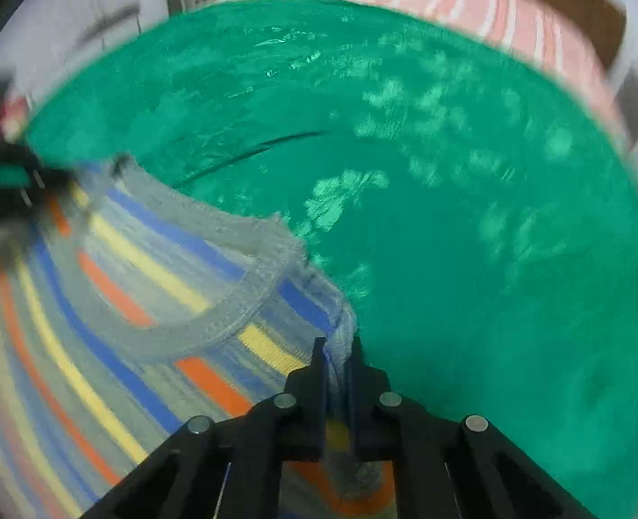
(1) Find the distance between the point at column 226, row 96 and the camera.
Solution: 22.3cm from the camera.
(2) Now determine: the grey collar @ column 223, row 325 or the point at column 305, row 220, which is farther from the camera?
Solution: That's the point at column 305, row 220.
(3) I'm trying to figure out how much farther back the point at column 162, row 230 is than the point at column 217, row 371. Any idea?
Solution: Around 3.6cm deeper.
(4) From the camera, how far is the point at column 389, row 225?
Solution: The depth is 14.9cm.
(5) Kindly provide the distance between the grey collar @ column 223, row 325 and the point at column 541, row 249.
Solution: 19.6cm
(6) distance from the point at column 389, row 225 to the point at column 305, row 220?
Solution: Roughly 4.7cm.
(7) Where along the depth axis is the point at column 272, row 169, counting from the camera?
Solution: It's roughly 17.0cm from the lens.
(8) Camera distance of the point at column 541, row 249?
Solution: 14.1cm from the camera.
